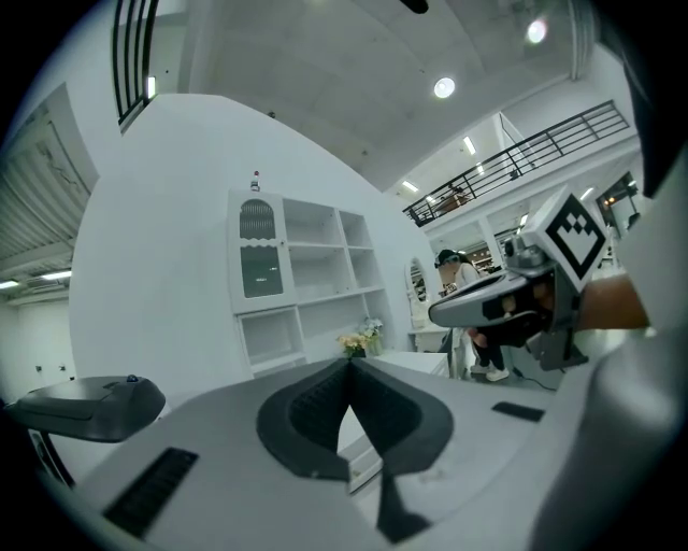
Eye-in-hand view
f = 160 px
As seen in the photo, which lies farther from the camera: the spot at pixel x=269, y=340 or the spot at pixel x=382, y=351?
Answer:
The spot at pixel x=382, y=351 lies farther out.
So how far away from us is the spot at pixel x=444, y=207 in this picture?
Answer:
156.1 inches from the camera.
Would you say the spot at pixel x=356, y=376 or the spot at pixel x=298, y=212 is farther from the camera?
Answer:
The spot at pixel x=298, y=212, by depth.
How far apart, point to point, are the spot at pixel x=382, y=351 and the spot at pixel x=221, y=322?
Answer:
Just about 43.5 inches.
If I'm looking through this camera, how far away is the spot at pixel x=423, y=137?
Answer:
Roughly 137.6 inches from the viewpoint.
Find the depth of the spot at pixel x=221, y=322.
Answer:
Depth: 29.6 inches.
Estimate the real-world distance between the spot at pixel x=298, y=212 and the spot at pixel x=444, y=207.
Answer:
roughly 177.2 inches
